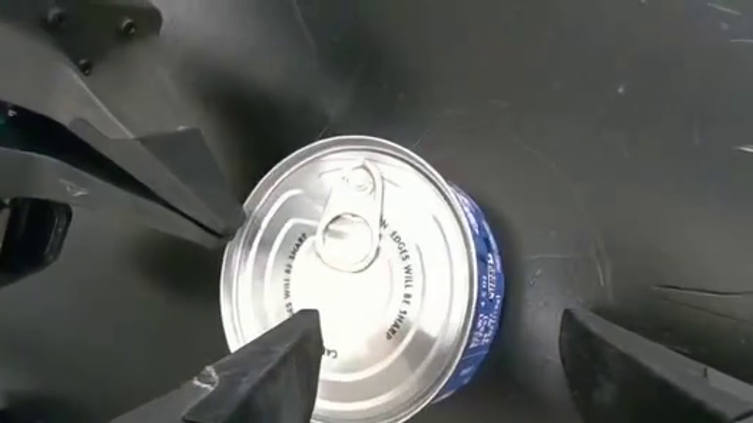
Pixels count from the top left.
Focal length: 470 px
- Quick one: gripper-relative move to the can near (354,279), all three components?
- Using the gripper's own axes, the move from the fingertips to the can near (354,279) is 2.5 cm left, 0.3 cm up and 2.3 cm forward.
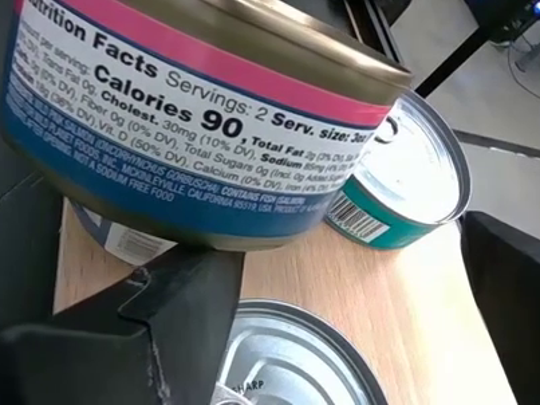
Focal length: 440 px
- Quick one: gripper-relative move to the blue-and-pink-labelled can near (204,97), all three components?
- Using the gripper's own axes, the move from the fingertips to the blue-and-pink-labelled can near (204,97) is 2.9 cm left, 4.1 cm up and 3.0 cm back.
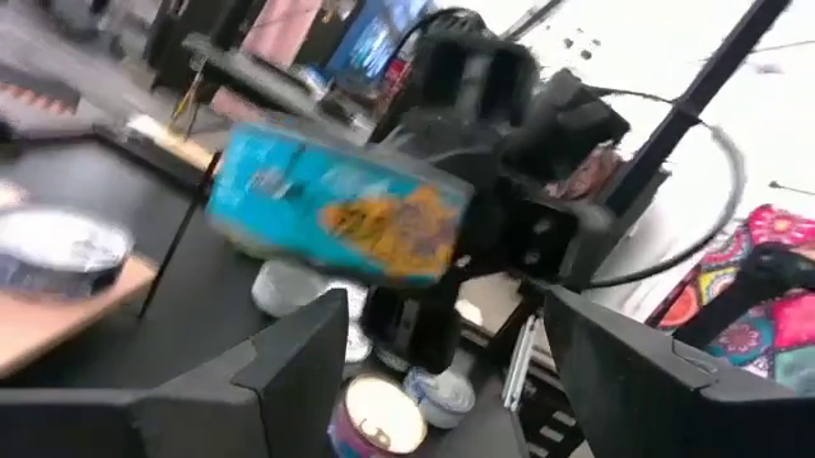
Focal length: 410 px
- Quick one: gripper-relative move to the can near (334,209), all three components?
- Using the gripper's own axes, the move from the fingertips to the can near (334,209) is 3.1 cm left, 2.2 cm up and 1.3 cm forward.
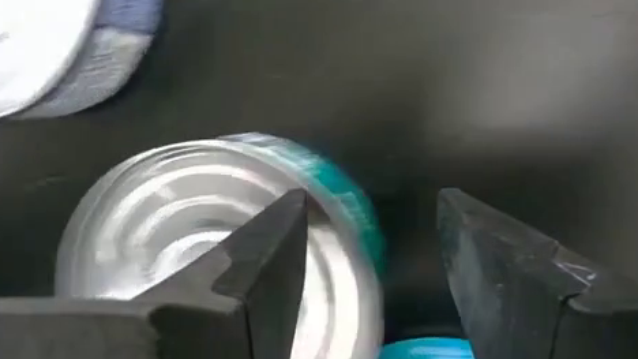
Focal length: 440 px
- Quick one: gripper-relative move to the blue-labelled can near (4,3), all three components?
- Using the gripper's own axes, the move from the fingertips to the blue-labelled can near (4,3) is 10.1 cm left, 4.7 cm up and 2.8 cm forward.
